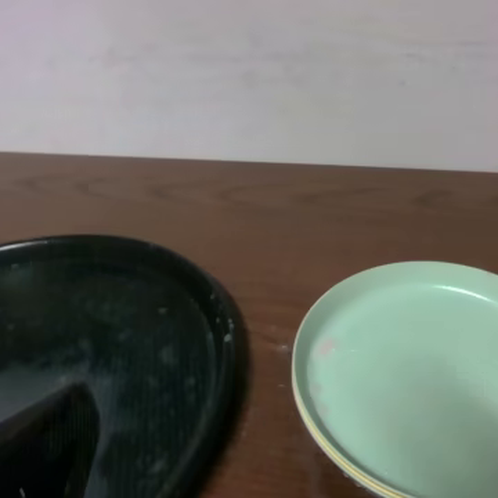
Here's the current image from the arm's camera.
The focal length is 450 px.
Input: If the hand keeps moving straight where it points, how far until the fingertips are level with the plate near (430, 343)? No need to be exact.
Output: 7 inches
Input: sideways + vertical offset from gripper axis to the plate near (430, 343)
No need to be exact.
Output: 3 inches to the right, 5 inches down
